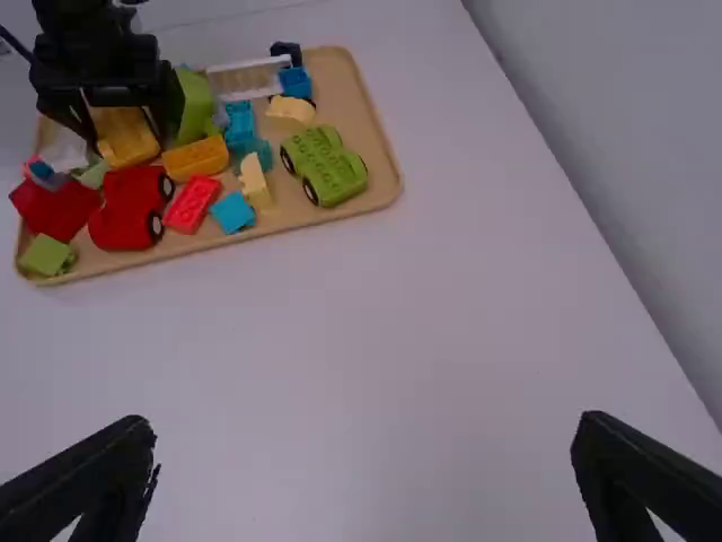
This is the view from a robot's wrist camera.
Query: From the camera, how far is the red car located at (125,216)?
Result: roughly 41.3 cm
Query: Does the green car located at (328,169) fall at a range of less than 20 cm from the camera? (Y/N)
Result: N
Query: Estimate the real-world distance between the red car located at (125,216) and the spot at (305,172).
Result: roughly 17.4 cm
